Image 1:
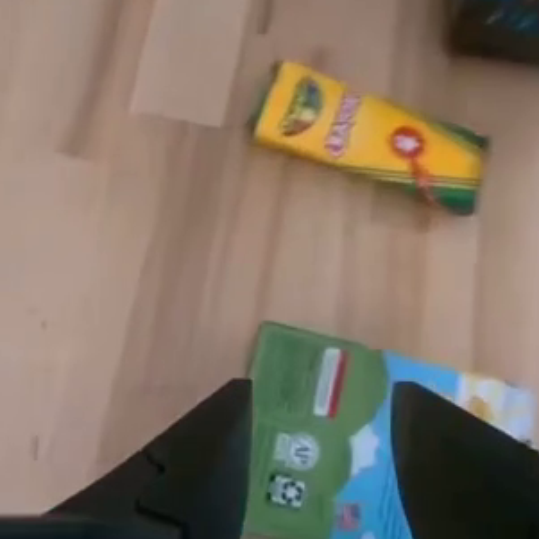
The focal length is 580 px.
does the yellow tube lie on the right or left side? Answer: Right
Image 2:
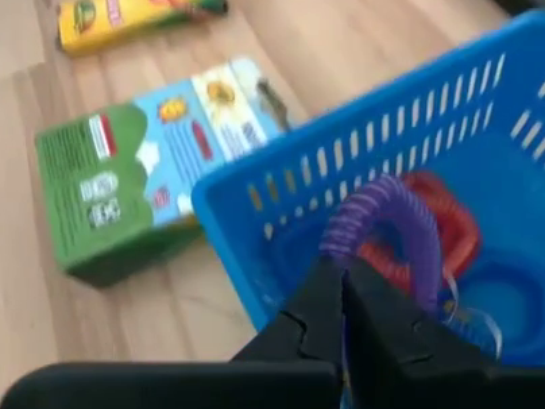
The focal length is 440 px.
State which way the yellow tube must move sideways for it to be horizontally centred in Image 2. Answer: Right
